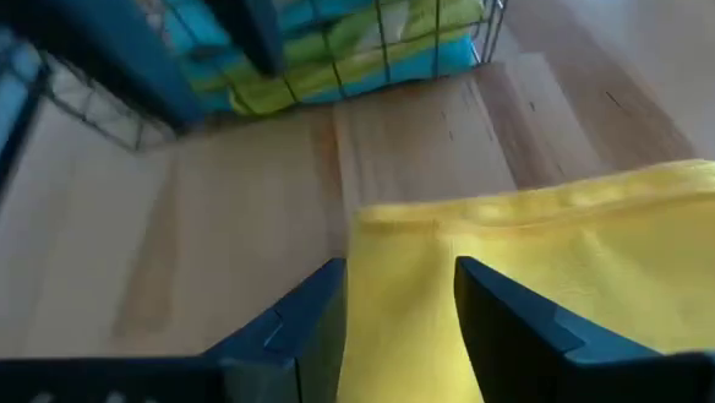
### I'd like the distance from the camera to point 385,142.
22.8 cm.

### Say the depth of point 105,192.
24.9 cm.

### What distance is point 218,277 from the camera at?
20.4 cm.

